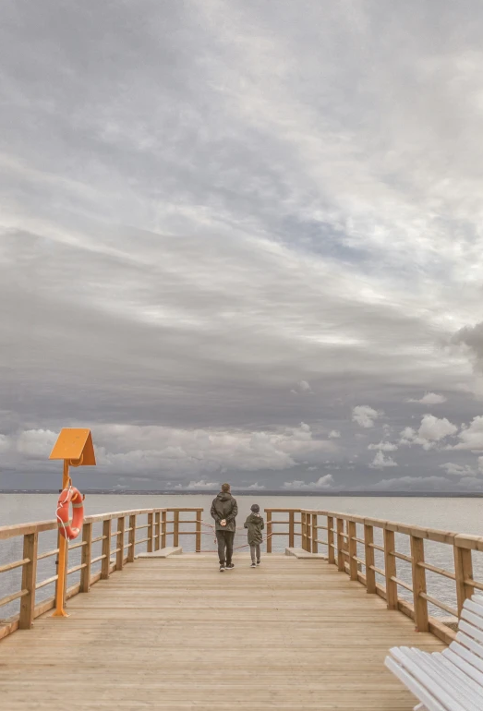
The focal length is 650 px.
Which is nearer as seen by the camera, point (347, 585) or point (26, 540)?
point (26, 540)

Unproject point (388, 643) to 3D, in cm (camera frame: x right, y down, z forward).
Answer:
(135, 265, 599)

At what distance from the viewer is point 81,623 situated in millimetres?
6790

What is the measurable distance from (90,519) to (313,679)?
15.2 feet

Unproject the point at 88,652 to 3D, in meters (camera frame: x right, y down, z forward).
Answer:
(-1.32, 2.56, 5.61)

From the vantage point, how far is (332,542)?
12.8 metres

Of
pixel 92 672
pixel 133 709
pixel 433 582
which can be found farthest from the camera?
pixel 433 582

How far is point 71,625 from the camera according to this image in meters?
6.68

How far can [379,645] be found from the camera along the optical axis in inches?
232

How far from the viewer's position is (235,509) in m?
12.1

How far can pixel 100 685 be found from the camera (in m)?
4.71

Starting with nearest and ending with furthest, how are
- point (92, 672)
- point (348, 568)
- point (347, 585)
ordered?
point (92, 672) < point (347, 585) < point (348, 568)

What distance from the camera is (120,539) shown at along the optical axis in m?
11.0

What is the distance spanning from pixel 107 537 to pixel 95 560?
1.92ft

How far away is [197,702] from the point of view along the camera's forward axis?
433 cm

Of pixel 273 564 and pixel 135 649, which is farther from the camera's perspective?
pixel 273 564

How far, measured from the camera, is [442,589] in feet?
134

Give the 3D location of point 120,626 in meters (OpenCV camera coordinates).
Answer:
(-1.24, 2.79, 6.69)

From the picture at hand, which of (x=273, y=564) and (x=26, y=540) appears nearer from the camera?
(x=26, y=540)

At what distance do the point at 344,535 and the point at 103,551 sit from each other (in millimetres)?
3898

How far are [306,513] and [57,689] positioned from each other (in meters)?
11.1

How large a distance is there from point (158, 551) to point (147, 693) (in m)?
10.4

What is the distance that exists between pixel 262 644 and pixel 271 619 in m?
1.23
